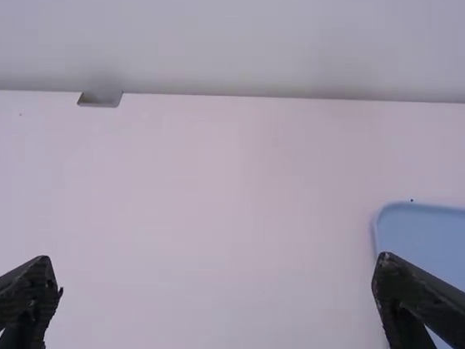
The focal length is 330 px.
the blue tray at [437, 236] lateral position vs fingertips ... 22.7cm right.
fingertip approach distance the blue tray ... 19.0cm.
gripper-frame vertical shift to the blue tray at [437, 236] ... 14.8cm down.
